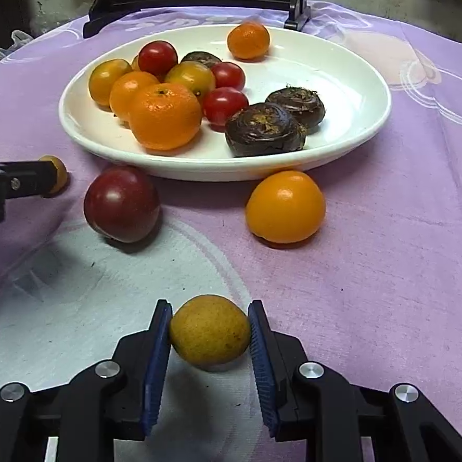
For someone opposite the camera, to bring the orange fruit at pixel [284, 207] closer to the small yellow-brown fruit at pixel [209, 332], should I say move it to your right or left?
Right.

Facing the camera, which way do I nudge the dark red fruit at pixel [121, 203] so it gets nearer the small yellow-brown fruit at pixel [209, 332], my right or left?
Left.

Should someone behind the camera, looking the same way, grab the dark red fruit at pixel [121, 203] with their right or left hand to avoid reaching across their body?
Left.

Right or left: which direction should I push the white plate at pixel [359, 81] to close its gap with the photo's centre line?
Left.

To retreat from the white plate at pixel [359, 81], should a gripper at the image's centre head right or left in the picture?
Left.

